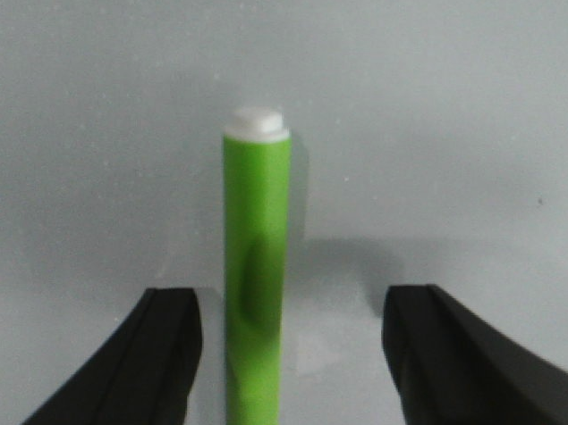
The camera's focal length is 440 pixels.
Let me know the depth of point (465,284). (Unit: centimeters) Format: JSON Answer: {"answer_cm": 12.1}
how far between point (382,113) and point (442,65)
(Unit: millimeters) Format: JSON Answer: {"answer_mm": 17}
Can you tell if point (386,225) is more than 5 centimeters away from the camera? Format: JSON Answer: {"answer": true}
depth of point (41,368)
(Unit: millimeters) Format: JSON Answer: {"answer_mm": 132}
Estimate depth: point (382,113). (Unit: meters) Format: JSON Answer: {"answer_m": 0.106}
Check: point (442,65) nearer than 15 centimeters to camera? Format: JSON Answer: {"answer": true}
